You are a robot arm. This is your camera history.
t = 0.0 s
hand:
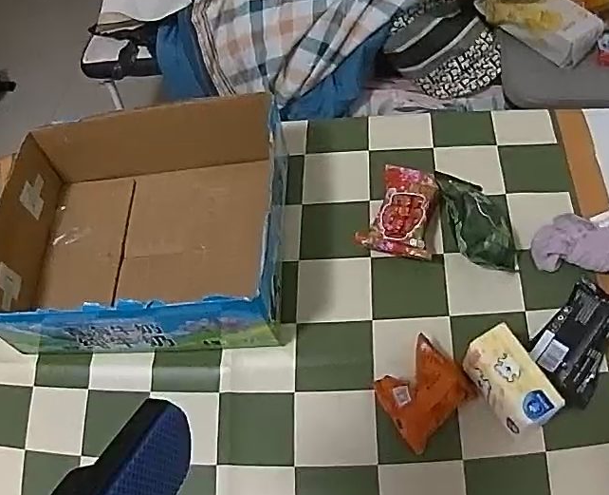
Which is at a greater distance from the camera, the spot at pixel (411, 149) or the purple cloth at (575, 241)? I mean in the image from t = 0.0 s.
The spot at pixel (411, 149)
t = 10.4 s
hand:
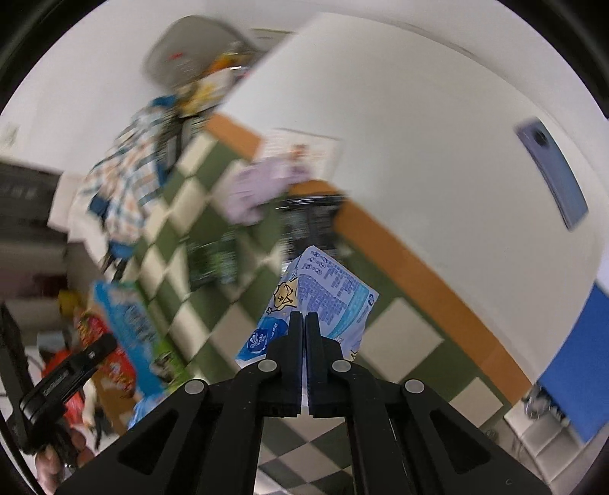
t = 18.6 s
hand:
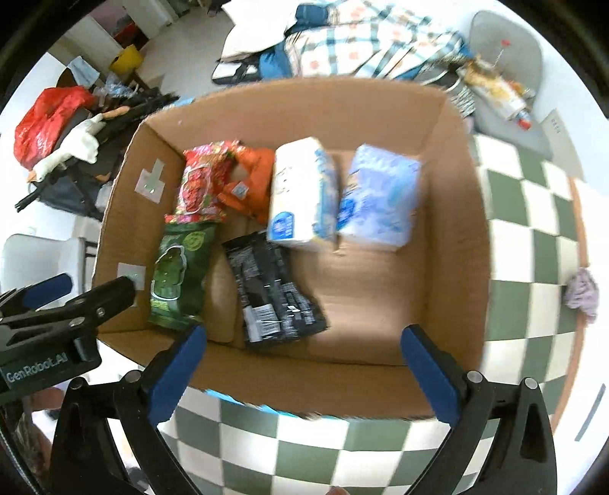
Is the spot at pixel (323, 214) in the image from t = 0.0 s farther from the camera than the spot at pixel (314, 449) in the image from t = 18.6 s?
Yes
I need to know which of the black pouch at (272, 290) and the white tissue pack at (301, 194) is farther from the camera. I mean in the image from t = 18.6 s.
The black pouch
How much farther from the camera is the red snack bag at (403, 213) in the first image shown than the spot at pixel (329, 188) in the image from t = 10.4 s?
35.5cm
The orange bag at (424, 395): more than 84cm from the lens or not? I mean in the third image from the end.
No
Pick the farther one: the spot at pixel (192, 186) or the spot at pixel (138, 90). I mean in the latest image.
The spot at pixel (138, 90)
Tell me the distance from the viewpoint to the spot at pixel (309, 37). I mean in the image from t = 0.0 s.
117.1cm
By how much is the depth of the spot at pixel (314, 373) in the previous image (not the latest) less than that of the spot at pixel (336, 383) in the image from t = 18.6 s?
8.8cm
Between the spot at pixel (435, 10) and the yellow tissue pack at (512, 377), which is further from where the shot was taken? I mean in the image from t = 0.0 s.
The spot at pixel (435, 10)
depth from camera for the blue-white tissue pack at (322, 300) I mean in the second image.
15.2cm
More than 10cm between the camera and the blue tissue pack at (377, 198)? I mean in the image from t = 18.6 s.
Yes
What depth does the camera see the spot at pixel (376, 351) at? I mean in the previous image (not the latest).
24.4cm
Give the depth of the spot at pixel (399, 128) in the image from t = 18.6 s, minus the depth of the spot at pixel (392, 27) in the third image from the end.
-94.3cm
